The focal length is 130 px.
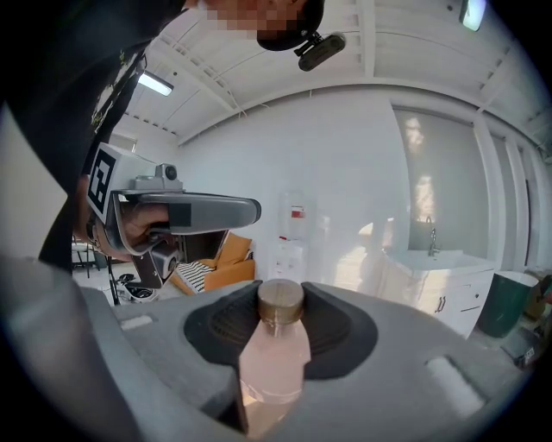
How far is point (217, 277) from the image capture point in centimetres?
112.6

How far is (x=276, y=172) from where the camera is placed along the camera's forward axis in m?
1.561

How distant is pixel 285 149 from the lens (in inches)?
59.77

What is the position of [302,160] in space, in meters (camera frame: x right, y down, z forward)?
(0.285, -0.660, 1.430)

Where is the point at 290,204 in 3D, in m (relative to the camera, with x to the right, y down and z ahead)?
(0.112, -0.112, 1.167)

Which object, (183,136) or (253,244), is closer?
(253,244)

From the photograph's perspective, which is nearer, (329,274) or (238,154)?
(329,274)

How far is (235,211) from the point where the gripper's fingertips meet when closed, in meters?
0.067

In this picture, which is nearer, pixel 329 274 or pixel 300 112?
pixel 329 274

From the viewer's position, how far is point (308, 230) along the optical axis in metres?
1.380

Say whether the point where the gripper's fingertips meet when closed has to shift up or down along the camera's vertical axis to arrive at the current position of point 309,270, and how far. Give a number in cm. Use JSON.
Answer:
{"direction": "down", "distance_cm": 55.2}

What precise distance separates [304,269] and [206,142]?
2.863m

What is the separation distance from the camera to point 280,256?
44.76 inches

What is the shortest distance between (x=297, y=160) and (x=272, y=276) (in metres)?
1.310

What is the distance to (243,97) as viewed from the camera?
1.548 meters

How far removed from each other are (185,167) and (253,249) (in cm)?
254.6

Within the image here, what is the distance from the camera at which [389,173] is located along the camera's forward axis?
3.415ft

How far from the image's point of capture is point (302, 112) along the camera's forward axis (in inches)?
56.63

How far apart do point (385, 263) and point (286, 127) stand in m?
1.954

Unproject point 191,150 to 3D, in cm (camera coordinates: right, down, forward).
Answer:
(-198.6, -151.9, 247.5)

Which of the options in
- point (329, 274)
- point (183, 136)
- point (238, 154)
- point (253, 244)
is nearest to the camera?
point (329, 274)

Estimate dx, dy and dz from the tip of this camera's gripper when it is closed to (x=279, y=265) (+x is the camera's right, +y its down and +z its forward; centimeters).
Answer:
(1.7, 40.0, 104.3)

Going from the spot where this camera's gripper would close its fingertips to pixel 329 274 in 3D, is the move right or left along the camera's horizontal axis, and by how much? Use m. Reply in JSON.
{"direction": "right", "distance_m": 0.565}

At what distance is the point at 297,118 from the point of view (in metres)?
1.466

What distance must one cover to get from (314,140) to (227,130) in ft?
5.301

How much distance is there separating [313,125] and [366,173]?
0.867 meters

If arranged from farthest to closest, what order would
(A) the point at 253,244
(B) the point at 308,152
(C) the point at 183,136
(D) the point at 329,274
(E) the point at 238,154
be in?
(C) the point at 183,136
(E) the point at 238,154
(A) the point at 253,244
(B) the point at 308,152
(D) the point at 329,274
